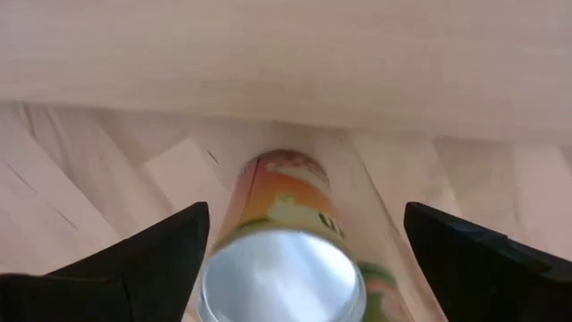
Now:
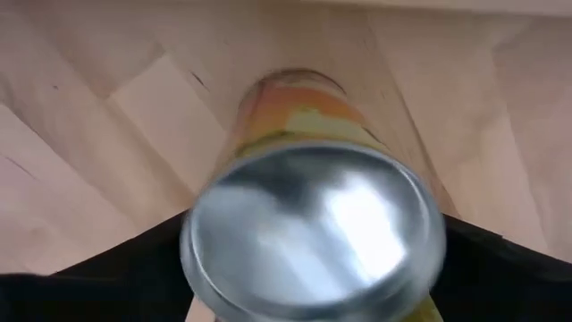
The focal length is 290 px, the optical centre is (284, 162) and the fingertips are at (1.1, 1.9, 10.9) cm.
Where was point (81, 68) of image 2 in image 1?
[123, 145]
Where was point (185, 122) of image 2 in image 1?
[198, 185]
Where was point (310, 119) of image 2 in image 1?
[286, 208]
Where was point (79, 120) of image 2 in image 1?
[115, 182]
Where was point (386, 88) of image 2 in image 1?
[355, 165]
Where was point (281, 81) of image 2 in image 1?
[273, 163]
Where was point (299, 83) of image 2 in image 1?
[285, 168]
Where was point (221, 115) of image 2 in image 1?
[225, 180]
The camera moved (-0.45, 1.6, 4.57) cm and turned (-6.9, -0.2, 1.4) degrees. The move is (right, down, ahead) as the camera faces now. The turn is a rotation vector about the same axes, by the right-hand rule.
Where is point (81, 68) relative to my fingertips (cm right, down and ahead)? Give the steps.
Match in image 1: (123, 145)
Lens distortion: small
Corrected for the turn = (123, 145) rotated by (6.9, 0.2, -1.4) degrees = (121, 114)
Shift in y = 114 - 68 = 46 px
Pixels from centre = 114 - 162 = -48 px
Depth = (focal length × move down - pixels from centre × move ahead) / shift = (290 × 1.6 - (-48) × 4.57) / 46 = (464 - (-219.36)) / 46 = 683.36 / 46 = 14.9 cm
Right of the camera = (x - centre x) × depth / focal length = (81 - 284) × 14.9 / 290 = -10.4 cm
Down from the camera = (y - centre y) × depth / focal length = (68 - 162) × 14.9 / 290 = -4.8 cm
From the fingertips = (right, down, depth) - fingertips = (-10.4, -4.8, 14.9) - (1.1, 1.9, 10.9) = (-11.5, -6.7, 4.0) cm
If I closed now, would that point be between the fingertips? no
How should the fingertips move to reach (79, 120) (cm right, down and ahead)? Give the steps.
Match in image 1: (115, 182)
Lens distortion: small
Corrected for the turn = (115, 182) rotated by (6.9, 0.2, -1.4) degrees = (117, 151)
Shift in x = 117 - 79 = 38 px
Pixels from centre = 117 - 284 = -167 px
Depth = (focal length × move right - pixels from centre × move ahead) / shift = (290 × (-0.45) - (-167) × 4.57) / 38 = (-130.5 - (-763.19)) / 38 = 632.69 / 38 = 16.6 cm
Right of the camera = (x - centre x) × depth / focal length = (79 - 284) × 16.6 / 290 = -11.7 cm
Down from the camera = (y - centre y) × depth / focal length = (120 - 162) × 16.6 / 290 = -2.4 cm
From the fingertips = (right, down, depth) - fingertips = (-11.7, -2.4, 16.6) - (1.1, 1.9, 10.9) = (-12.8, -4.3, 5.7) cm
If I closed now, would that point be between the fingertips? no
